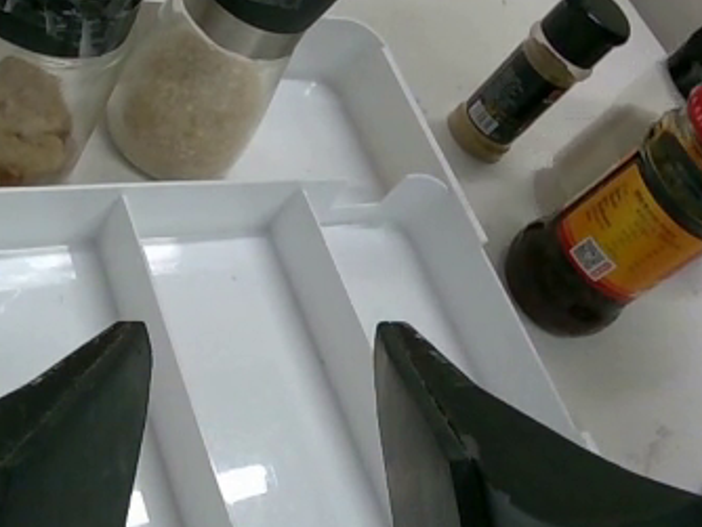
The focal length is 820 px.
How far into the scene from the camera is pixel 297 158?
1.305 ft

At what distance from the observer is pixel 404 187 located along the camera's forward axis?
381mm

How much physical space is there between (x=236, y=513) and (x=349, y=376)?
72 millimetres

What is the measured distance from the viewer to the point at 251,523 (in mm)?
286

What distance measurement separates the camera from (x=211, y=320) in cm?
32.0

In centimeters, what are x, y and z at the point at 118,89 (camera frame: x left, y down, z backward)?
(9.4, -7.0, -32.3)

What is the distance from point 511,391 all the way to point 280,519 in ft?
0.409

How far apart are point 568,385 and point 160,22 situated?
263mm

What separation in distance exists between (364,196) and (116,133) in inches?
5.13

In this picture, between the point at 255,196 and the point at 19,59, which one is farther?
the point at 255,196

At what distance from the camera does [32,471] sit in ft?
0.271

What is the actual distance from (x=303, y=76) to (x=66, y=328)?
20.3cm

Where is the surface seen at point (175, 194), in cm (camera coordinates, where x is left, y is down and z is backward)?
(6.6, -2.6, -30.5)

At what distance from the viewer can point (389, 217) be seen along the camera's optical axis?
397mm

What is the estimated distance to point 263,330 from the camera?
331 mm

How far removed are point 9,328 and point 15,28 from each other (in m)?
0.104

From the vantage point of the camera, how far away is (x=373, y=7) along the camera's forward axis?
1.678ft

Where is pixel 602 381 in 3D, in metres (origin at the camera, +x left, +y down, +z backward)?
(-0.129, 0.061, -0.435)

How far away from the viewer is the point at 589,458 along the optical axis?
87mm

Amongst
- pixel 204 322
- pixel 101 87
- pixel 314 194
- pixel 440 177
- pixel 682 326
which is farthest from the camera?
pixel 682 326

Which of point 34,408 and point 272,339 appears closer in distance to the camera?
point 34,408

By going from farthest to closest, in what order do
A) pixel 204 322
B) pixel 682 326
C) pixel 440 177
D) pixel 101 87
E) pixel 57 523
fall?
pixel 682 326, pixel 440 177, pixel 204 322, pixel 101 87, pixel 57 523
